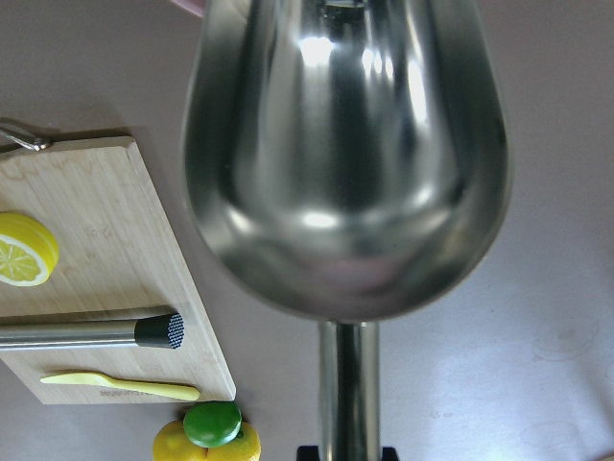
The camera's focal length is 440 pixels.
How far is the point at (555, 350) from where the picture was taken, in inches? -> ~17.4 in.
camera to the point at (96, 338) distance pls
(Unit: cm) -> ~40.0 cm.
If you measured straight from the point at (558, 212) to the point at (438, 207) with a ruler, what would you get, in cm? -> ~26.1 cm.
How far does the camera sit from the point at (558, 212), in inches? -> ~13.3 in.
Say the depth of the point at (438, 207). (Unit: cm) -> ~12.7 cm.
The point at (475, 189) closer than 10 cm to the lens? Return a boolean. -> False
